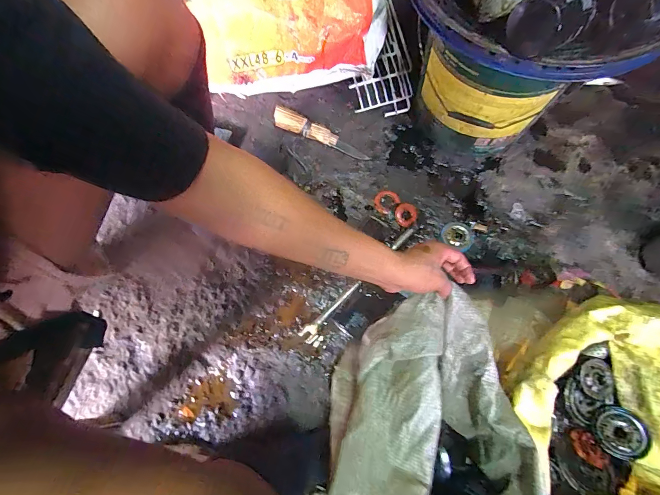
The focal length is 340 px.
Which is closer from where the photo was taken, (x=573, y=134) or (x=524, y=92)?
(x=524, y=92)

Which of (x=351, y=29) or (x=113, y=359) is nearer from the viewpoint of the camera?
(x=351, y=29)

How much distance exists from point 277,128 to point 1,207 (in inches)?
22.18

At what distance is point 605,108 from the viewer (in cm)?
83.5

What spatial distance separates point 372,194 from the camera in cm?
76.1

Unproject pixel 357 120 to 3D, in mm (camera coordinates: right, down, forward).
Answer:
(65, -300, 813)

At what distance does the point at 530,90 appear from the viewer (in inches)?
21.46

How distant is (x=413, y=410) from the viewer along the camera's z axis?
0.450 m

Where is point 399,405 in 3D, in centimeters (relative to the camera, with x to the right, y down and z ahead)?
(9.4, 21.2, 46.1)

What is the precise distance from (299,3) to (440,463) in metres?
0.789

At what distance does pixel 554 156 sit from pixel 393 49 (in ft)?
1.467

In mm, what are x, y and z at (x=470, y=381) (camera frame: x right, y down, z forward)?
(212, 202, 517)

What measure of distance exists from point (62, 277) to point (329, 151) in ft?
1.830

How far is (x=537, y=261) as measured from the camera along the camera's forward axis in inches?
27.49

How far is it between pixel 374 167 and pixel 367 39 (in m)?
0.251

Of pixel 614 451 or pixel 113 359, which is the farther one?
pixel 113 359

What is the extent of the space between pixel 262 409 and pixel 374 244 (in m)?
0.442

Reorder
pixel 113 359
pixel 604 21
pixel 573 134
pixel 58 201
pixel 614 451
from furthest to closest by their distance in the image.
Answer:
pixel 573 134 > pixel 113 359 > pixel 614 451 > pixel 604 21 > pixel 58 201

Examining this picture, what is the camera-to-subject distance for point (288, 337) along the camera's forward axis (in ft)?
2.266

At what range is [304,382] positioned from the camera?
66.5 cm

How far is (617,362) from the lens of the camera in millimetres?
559

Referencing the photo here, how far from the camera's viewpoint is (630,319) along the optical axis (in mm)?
473

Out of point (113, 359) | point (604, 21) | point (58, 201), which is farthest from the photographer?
point (113, 359)
